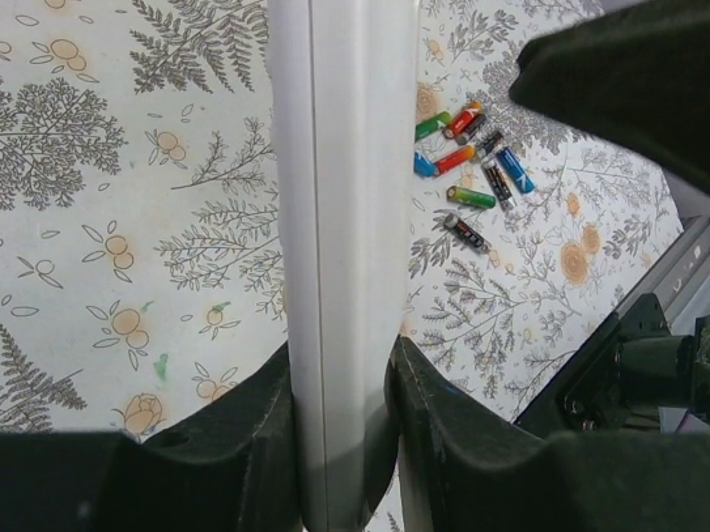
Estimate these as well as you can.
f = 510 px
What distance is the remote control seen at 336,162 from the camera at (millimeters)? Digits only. 76
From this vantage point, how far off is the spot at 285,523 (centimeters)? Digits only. 8.8
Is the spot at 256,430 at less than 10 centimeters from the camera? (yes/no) yes
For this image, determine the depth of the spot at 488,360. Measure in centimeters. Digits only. 37.4
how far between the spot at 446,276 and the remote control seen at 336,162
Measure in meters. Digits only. 0.296
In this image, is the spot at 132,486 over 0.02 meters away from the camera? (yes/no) yes
